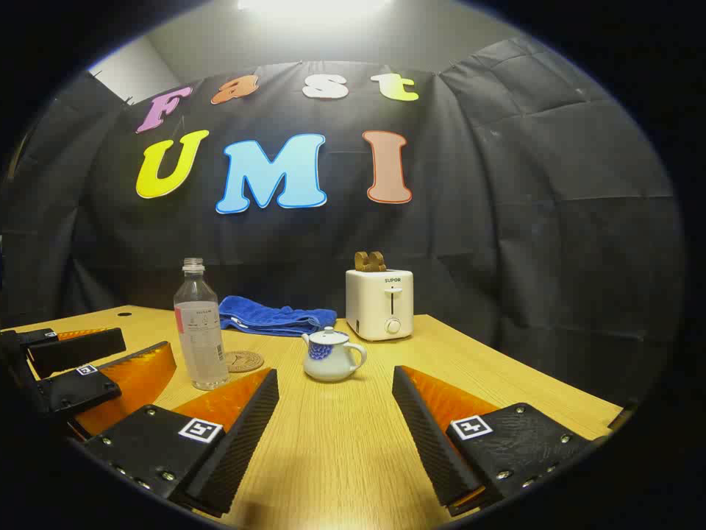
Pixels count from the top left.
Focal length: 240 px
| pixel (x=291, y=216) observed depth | 25 inches |
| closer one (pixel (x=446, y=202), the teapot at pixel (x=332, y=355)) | the teapot at pixel (x=332, y=355) |
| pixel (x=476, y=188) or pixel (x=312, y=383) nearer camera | pixel (x=312, y=383) |
